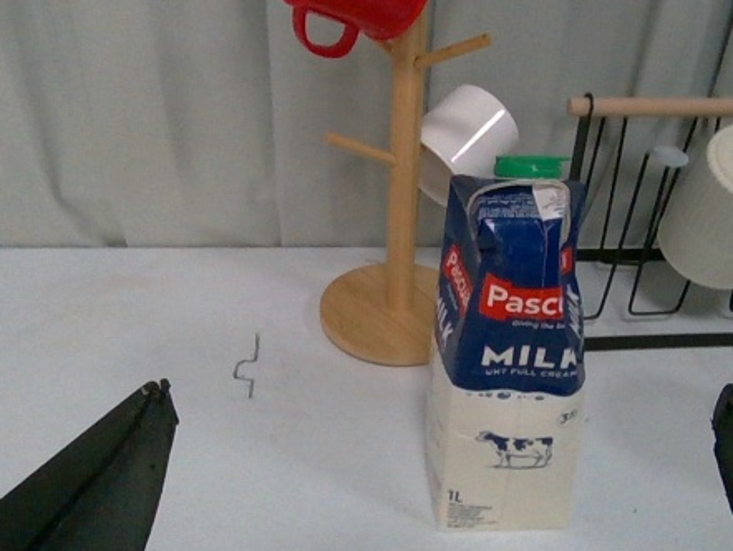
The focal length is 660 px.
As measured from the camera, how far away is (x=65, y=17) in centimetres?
47.7

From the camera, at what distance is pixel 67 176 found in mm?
562

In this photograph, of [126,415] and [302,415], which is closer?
[126,415]

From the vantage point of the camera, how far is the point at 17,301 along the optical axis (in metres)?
0.549

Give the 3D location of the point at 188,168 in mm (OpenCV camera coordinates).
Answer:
(-149, -90, 552)

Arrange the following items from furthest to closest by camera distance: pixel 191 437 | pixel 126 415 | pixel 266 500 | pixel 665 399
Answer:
1. pixel 665 399
2. pixel 191 437
3. pixel 266 500
4. pixel 126 415

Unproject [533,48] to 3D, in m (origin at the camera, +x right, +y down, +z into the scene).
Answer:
(0.127, -0.172, 0.495)

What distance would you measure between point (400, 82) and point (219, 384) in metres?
0.242

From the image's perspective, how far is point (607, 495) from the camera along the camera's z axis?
0.394 meters

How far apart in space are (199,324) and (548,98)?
331 millimetres

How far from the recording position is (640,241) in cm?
59.5

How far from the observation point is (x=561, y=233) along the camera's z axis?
0.266 m

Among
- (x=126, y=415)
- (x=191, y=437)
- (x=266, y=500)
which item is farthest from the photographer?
(x=191, y=437)

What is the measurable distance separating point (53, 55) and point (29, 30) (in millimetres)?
23

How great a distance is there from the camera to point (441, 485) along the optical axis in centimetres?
35.5

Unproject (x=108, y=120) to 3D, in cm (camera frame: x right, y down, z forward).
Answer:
(-20.4, -12.3, 52.0)

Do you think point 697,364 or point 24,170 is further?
point 24,170

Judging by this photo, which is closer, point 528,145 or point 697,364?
point 697,364

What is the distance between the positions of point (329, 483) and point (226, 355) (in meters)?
0.142

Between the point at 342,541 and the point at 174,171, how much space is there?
33.3 centimetres

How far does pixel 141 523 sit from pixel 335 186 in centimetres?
48.9

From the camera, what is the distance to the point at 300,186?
564 millimetres

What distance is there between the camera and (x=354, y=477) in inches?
15.90
